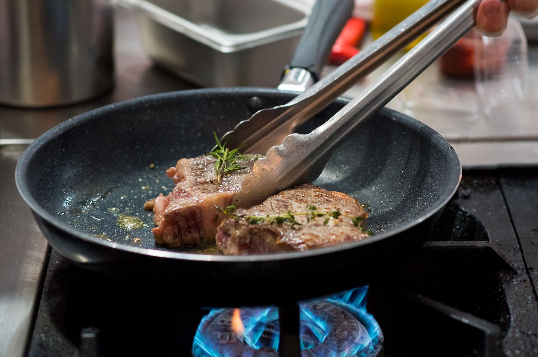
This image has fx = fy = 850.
camera depth of the seared steak located at 292,232 = 53cm
sensor-to-thyme sprig located at 292,216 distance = 54cm
depth reading for point 325,212 = 56cm
depth at point 10,287 = 58cm
point 221,192 observed depth = 59cm
estimated depth of point 202,216 = 58cm
d(the thyme sprig located at 292,216, point 10,287) = 20cm
